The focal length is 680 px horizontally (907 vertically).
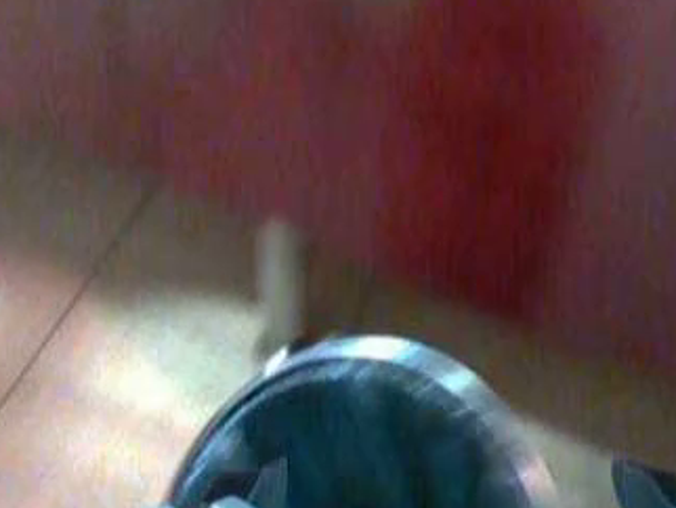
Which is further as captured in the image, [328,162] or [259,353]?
[259,353]

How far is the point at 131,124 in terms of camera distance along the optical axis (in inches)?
24.59

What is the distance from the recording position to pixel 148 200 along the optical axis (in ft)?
3.049

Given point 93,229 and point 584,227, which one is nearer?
point 584,227

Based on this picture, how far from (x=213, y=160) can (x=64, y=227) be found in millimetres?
362

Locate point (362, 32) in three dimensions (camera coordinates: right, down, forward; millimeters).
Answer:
(19, -122, 505)

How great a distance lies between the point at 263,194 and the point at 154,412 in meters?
0.251

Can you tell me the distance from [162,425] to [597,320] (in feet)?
1.480

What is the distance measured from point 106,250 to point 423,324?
393mm

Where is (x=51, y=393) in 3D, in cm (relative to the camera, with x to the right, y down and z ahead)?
(-29.8, 11.0, 75.6)

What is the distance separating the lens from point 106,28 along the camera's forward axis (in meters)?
0.584

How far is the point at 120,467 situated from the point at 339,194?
0.322 metres

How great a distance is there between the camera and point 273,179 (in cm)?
59.9

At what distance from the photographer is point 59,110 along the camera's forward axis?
0.643 metres

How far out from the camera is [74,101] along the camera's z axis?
0.633 meters

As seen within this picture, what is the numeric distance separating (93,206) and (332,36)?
0.509m

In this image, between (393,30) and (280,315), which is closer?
(393,30)

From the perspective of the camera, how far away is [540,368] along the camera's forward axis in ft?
2.640

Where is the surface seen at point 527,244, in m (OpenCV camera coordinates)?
(0.153, -0.005, 0.538)

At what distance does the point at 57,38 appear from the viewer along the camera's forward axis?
0.606 metres

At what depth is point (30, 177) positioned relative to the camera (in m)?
0.937
